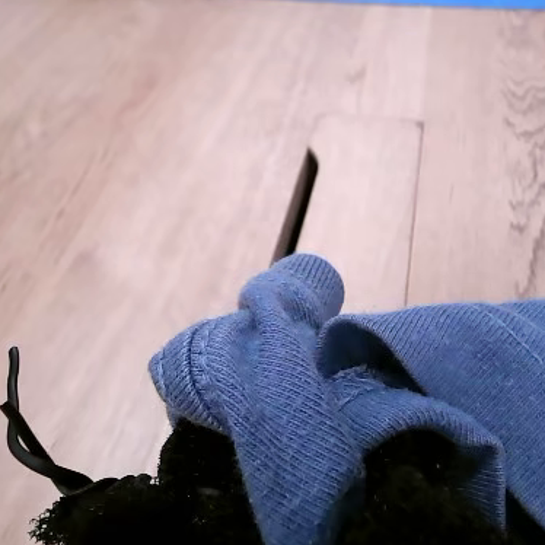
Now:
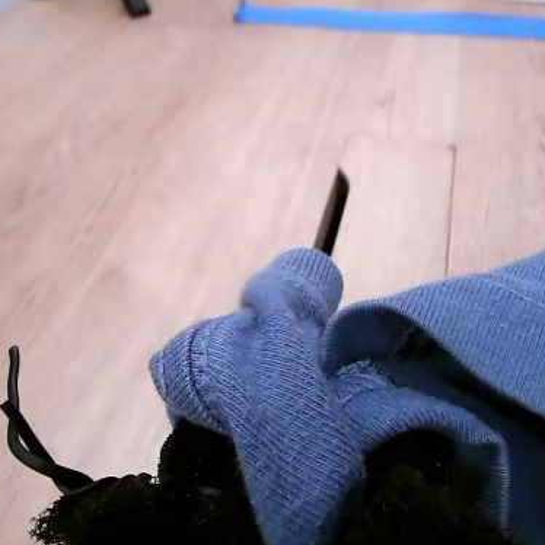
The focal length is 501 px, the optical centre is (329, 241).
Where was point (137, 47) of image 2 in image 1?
[105, 23]
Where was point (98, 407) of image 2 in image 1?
[74, 389]
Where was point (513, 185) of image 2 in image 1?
[479, 162]
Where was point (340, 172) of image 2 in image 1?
[310, 152]
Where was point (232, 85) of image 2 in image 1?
[202, 62]
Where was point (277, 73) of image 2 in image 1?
[248, 49]
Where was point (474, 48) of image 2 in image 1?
[445, 20]
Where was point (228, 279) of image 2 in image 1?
[198, 261]
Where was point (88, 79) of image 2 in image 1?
[55, 58]
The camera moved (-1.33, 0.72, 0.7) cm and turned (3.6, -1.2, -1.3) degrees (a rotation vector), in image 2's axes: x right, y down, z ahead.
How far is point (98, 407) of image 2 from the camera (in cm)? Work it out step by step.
Match in image 1: (74, 389)
Lens distortion: small
Without the rotation = (74, 389) rotated by (-3.6, 1.2, 1.3) degrees = (78, 416)
Parallax in x = 78 - 98 = -20 px
Pixels from centre = 78 - 329 = -251 px
Depth = (focal length * move right - pixels from centre * move ahead) / parallax = (501 * (-1.33) - (-251) * 0.7) / (-20) = (-666.33 - (-175.7)) / (-20) = -490.63 / (-20) = 24.5 cm
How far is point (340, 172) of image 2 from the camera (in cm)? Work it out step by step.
Match in image 1: (310, 152)
Lens distortion: small
Without the rotation = (310, 152) rotated by (-3.6, 1.2, 1.3) degrees = (322, 184)
Parallax in x = 322 - 340 = -18 px
Pixels from centre = 322 - 329 = -7 px
Depth = (focal length * move right - pixels from centre * move ahead) / parallax = (501 * (-1.33) - (-7) * 0.7) / (-18) = (-666.33 - (-4.9)) / (-18) = -661.43 / (-18) = 36.7 cm
